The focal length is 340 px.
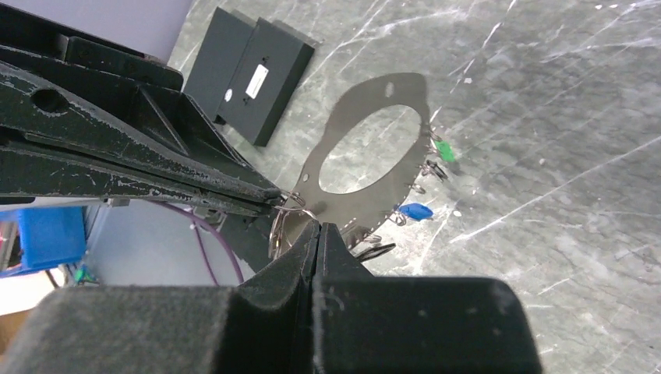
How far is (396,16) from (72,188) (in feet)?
1.267

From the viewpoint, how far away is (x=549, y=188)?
31.9cm

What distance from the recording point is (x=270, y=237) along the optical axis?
47.9 cm

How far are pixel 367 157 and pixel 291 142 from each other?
124 millimetres

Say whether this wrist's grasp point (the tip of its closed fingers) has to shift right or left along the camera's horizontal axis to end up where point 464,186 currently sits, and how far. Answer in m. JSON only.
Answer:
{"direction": "right", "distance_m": 0.141}

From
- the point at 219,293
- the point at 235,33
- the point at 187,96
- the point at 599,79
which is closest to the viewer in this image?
the point at 219,293

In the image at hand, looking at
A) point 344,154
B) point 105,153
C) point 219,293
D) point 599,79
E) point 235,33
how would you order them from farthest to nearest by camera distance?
point 235,33, point 344,154, point 599,79, point 105,153, point 219,293

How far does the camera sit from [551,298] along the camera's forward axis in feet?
1.039

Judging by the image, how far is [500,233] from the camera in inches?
13.40

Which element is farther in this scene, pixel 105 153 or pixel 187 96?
pixel 187 96

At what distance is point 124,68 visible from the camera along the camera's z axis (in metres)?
0.145

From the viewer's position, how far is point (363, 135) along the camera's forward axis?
16.62 inches

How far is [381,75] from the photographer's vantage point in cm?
41.0

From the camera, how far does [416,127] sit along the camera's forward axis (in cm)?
38.7

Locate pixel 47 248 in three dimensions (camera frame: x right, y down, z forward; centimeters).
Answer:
(-63.6, 13.8, 73.6)

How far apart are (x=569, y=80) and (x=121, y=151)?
1.186 feet

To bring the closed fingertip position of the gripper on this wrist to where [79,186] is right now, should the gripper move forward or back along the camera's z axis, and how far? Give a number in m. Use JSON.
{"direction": "back", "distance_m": 0.032}

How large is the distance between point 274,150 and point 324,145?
0.088 m

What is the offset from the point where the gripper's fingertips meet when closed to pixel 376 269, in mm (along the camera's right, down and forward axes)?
(54, 83, 262)

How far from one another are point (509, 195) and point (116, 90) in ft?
1.093

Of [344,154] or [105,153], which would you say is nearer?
[105,153]

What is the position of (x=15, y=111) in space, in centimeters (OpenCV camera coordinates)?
(-10.0, -2.3, 10.4)

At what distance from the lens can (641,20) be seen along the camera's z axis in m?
0.286

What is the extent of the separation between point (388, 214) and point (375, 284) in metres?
0.380

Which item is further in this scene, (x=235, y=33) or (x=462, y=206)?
(x=235, y=33)

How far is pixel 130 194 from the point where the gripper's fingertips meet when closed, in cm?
7.6

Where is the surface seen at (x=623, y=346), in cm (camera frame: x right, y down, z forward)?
(24.8, 13.9, 28.9)
